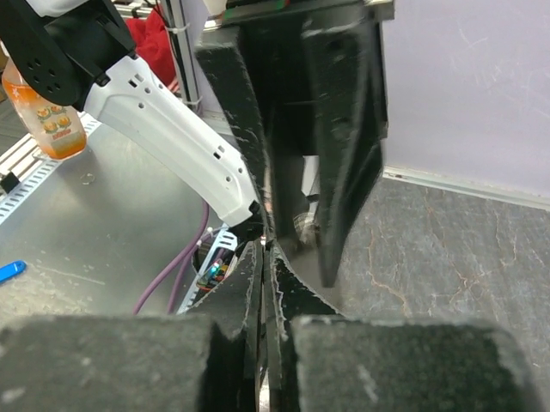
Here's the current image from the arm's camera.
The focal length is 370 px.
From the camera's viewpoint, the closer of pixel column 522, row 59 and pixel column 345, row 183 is pixel column 345, row 183.
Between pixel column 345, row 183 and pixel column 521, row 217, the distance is 52.8 centimetres.
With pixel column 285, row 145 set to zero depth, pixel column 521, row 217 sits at 38.0 centimetres.
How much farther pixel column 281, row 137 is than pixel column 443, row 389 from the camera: 15.6 centimetres.
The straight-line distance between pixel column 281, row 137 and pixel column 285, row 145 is 0.6 centimetres.
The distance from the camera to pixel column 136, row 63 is 35.1 centimetres.
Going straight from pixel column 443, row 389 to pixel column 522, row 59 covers 62.0 centimetres.
